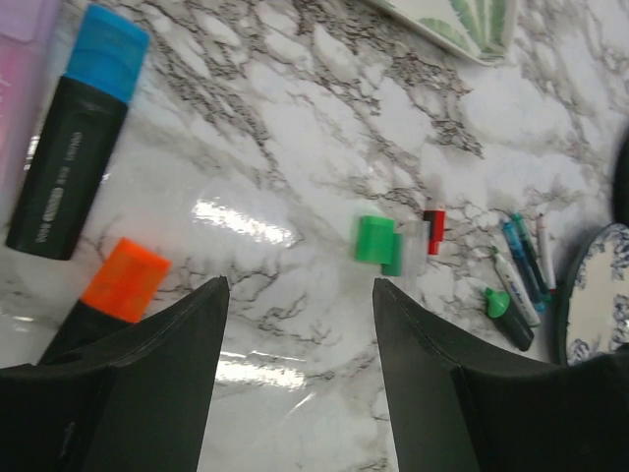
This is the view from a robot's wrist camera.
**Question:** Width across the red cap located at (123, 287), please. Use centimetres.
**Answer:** 2.5 centimetres

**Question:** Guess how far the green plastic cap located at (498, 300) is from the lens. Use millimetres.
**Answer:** 332 millimetres

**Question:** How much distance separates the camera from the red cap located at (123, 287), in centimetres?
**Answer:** 16.9 centimetres

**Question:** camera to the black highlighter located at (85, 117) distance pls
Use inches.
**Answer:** 6.2 inches

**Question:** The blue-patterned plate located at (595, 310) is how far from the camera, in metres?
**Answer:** 0.457 metres

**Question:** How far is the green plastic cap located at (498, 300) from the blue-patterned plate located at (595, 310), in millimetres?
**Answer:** 218 millimetres

